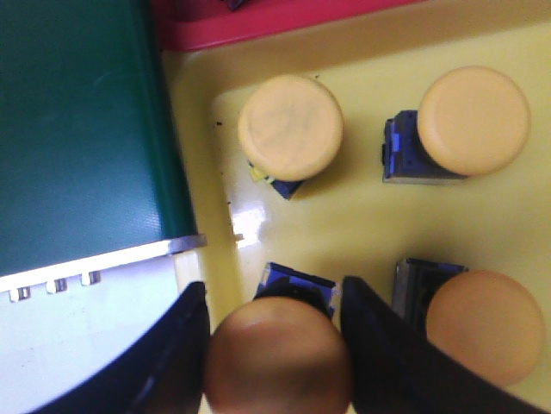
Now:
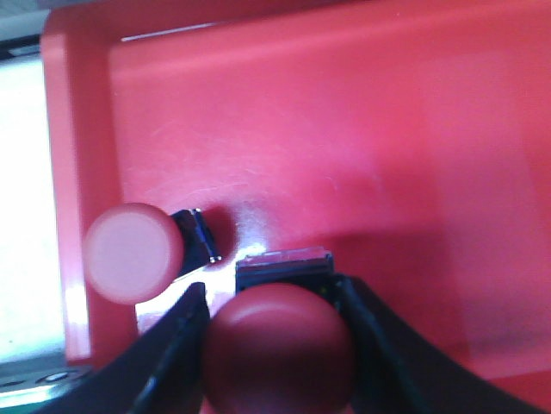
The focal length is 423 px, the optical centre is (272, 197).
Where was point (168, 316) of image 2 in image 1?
on the gripper
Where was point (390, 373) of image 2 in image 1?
on the gripper
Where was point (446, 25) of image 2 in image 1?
out of view
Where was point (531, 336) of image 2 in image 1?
out of view
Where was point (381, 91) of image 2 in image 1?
out of view
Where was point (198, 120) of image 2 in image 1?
out of view
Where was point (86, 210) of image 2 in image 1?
out of view
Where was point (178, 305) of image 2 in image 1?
on the gripper
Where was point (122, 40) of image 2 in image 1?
out of view
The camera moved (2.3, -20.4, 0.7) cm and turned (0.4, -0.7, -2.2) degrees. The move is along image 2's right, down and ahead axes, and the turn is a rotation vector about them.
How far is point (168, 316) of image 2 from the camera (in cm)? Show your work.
Same point in image 1: it moves with the camera, so can't triangulate
Depth ≈ 9.3 cm
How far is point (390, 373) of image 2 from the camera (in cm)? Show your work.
Same point in image 1: it moves with the camera, so can't triangulate
Depth ≈ 7.5 cm
